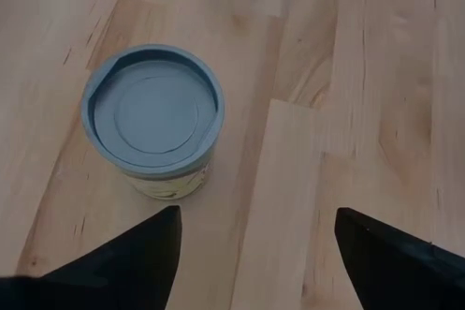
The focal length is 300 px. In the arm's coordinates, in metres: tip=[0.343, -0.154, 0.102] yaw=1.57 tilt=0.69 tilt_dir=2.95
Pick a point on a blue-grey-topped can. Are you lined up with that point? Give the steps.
Blue-grey-topped can: at (152, 104)
Where the gripper would land if lowered straight down: (228, 248)
Offset right in the image ≈ -0.047 m
Offset up in the image ≈ 0.062 m
Image right, in the arm's axes = (cos(yaw), sin(yaw)) = (cos(1.57), sin(1.57)) = (0.001, 1.000)
Image up, in the arm's axes = (-sin(yaw), cos(yaw)) = (-1.000, 0.001)
Move = offset right × image right + offset up × image up = -0.047 × (0.001, 1.000) + 0.062 × (-1.000, 0.001) = (-0.062, -0.047) m
New position = tip + move = (0.343, -0.154) + (-0.062, -0.047) = (0.281, -0.201) m
Distance to move = √((-0.062)² + (-0.047)²) = 0.078 m
Lined up (within 0.02 m)? 0.078 ≥ 0.02, so no
